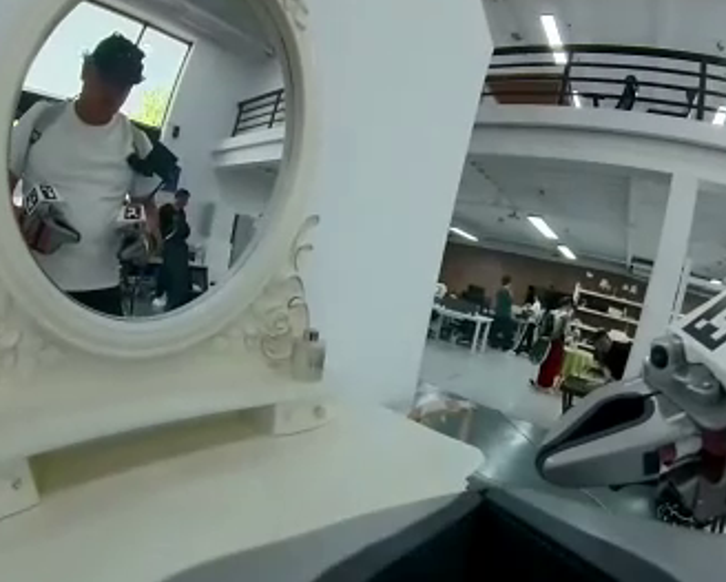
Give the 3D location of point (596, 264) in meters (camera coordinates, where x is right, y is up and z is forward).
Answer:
(3.956, 0.579, 4.863)

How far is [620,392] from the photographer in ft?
0.623

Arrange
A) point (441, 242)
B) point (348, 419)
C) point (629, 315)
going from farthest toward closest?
point (629, 315) → point (441, 242) → point (348, 419)

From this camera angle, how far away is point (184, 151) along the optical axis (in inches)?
22.54

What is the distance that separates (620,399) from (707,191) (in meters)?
3.434

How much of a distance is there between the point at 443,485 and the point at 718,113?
388.4 cm

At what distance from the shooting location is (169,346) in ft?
1.859

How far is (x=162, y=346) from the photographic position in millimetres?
558

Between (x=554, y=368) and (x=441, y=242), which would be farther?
(x=554, y=368)

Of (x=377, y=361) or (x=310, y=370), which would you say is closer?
(x=310, y=370)

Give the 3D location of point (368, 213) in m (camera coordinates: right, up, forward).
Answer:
(0.011, 0.208, 0.917)

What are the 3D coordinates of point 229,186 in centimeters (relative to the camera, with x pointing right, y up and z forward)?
(-25.3, 19.3, 64.1)

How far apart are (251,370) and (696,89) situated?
4.027m

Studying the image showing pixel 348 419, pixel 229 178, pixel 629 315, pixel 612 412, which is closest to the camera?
pixel 612 412

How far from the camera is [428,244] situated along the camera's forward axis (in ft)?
3.777

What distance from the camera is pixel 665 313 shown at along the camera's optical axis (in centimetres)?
195.7

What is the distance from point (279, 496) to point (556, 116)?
349.4 cm

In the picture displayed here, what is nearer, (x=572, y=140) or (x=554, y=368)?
(x=572, y=140)

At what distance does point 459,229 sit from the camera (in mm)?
5554

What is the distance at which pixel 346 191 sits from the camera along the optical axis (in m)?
0.844

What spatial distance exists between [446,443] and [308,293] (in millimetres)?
476

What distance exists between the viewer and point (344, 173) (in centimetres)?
82.6

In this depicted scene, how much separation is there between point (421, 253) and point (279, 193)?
576 mm
